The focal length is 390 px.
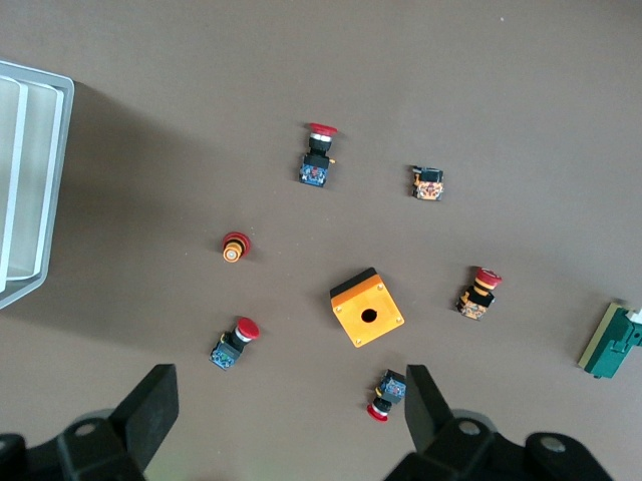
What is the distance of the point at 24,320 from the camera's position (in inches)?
22.40

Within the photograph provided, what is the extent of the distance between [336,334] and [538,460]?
526 millimetres

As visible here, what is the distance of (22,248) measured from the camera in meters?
0.496

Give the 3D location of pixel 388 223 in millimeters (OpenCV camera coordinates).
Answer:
(94, -31, 566)

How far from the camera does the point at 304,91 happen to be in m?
0.508

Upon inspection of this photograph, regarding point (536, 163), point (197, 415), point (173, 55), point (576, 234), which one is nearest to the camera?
point (173, 55)

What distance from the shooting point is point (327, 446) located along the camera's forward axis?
2.201 feet

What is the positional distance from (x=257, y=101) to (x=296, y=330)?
33.7 cm

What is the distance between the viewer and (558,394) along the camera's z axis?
26.54 inches

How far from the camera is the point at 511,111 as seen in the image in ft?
1.752

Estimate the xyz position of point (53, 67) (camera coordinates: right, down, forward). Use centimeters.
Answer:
(-33.6, -22.1, 47.9)

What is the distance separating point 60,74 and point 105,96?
0.185 feet

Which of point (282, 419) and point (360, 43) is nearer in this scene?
point (360, 43)

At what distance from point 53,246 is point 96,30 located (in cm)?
29.2

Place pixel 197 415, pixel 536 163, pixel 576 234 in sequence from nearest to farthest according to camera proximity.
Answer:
1. pixel 536 163
2. pixel 576 234
3. pixel 197 415

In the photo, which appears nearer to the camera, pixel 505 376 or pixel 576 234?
pixel 576 234

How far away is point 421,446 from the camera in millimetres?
130

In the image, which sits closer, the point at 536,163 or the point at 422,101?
the point at 422,101

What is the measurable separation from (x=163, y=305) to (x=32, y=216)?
201 millimetres

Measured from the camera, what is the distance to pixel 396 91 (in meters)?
0.516

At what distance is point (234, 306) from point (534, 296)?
47.2 cm

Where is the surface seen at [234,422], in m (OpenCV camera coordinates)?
(-0.149, 0.295, 0.644)

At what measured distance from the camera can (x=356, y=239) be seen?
570 mm
